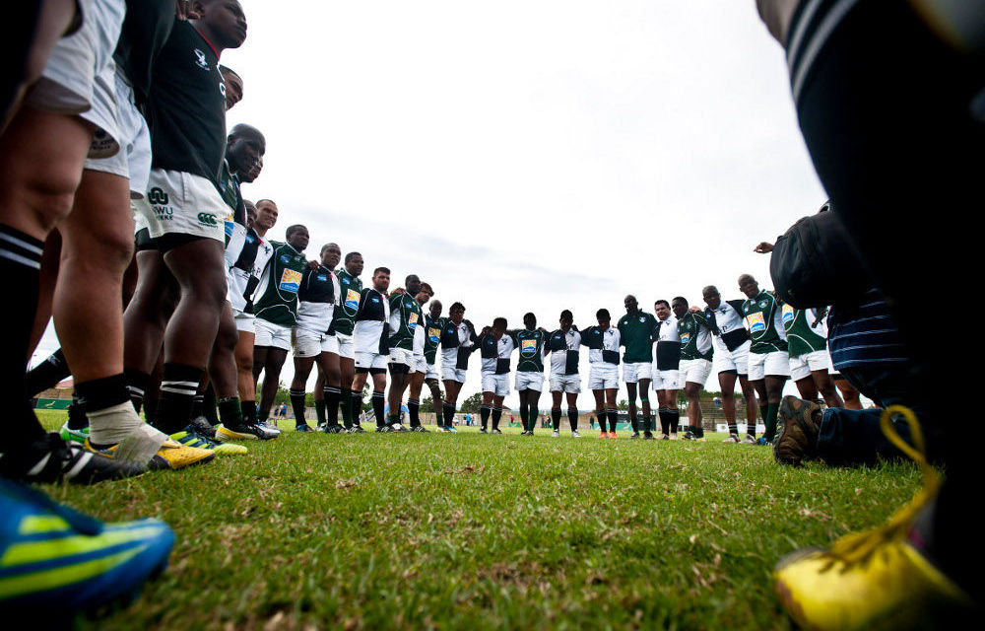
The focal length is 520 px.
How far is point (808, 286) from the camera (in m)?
1.606
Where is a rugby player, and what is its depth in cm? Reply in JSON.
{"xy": [277, 313], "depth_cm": 455.4}
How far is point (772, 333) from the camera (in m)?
5.139
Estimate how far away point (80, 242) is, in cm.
133.0
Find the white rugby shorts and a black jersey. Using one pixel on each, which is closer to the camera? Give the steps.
White rugby shorts: pixel (127, 143), depth ≈ 145.4 cm
Black jersey: pixel (188, 105), depth ≈ 184.4 cm
Comparison: 145.4 < 184.4
Closer to the camera: white rugby shorts
